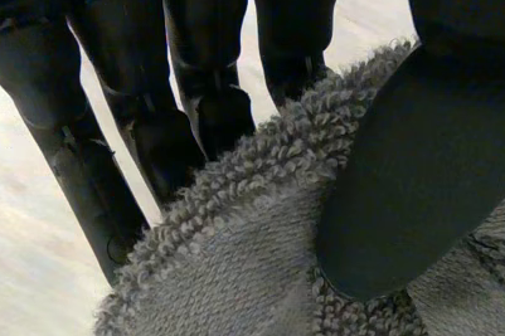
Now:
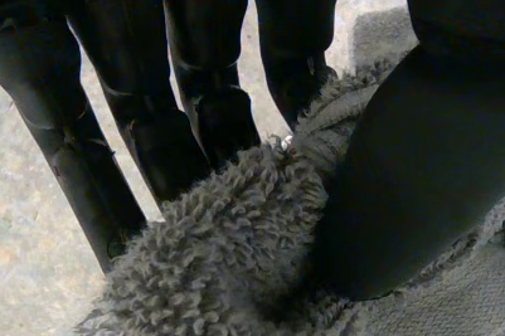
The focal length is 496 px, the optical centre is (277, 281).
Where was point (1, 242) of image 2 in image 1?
out of view
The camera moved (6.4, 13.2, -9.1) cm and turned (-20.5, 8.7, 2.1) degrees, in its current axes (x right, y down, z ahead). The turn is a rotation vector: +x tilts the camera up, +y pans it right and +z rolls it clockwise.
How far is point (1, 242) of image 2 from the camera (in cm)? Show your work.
Match in image 1: out of view, so can't triangulate
Depth ≈ 61.0 cm
